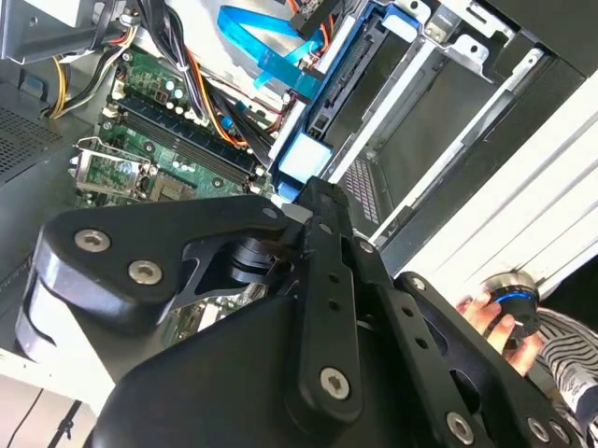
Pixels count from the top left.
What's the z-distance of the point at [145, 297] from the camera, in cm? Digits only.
6.9
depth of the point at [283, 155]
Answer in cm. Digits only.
22.3
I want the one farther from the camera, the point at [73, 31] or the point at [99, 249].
point at [73, 31]
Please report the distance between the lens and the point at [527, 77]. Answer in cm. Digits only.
16.9
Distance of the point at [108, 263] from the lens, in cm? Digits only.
7.1
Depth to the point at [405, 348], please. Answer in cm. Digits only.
8.4
